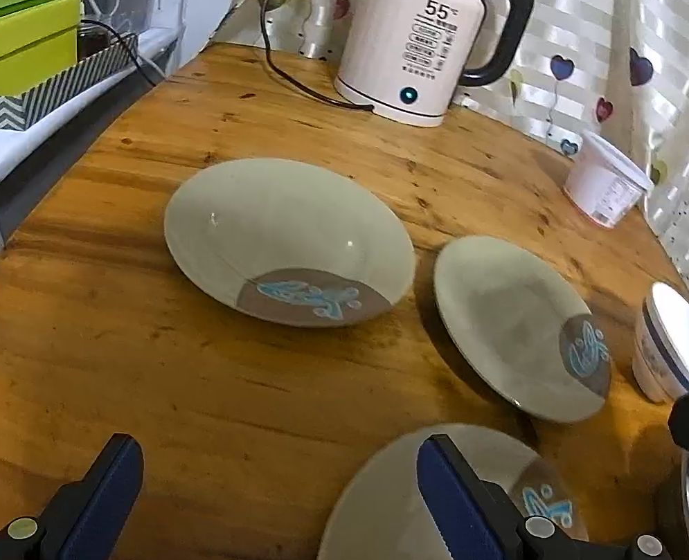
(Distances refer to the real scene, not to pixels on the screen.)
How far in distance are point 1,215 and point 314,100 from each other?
1.141 ft

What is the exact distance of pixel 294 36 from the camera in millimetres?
579

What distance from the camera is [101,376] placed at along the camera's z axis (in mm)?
167

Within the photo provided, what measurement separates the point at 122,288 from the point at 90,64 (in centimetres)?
31.0

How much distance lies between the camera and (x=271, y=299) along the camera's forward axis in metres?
0.209

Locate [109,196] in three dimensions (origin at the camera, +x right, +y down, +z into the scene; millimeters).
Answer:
(-154, -60, 250)

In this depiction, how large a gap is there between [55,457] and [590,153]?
0.582m

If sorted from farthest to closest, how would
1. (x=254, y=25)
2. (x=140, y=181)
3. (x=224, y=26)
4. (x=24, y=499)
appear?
(x=254, y=25)
(x=224, y=26)
(x=140, y=181)
(x=24, y=499)

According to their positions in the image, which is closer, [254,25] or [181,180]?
[181,180]

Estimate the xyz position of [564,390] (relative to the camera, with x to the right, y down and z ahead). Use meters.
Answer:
(0.142, 0.064, 0.238)

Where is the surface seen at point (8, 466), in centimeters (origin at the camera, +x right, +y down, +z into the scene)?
(-13.8, 7.5, 12.3)

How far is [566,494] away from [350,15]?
0.639 m

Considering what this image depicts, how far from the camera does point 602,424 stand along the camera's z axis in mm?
245

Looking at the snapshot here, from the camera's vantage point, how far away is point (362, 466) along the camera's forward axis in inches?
7.02

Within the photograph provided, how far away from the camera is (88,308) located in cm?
18.9

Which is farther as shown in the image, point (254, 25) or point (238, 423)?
point (254, 25)

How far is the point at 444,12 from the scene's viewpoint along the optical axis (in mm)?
384

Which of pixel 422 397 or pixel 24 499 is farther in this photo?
pixel 422 397

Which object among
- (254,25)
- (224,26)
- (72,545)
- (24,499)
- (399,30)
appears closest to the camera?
(72,545)

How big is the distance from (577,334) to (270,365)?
0.728 feet

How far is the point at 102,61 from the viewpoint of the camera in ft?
1.204

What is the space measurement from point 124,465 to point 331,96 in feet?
1.563

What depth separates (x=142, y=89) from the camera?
518mm
